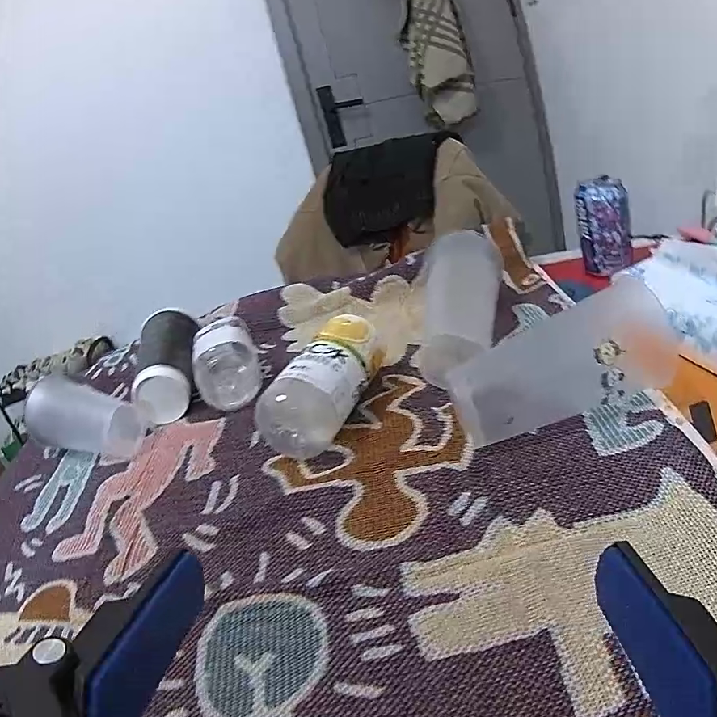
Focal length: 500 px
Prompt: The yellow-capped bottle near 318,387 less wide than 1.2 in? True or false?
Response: False

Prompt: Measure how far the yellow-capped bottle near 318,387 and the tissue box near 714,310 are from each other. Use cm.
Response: Approximately 31.5 cm

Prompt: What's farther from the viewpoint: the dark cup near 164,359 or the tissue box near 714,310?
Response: The dark cup

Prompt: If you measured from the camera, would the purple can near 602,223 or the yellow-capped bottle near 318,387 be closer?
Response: The yellow-capped bottle

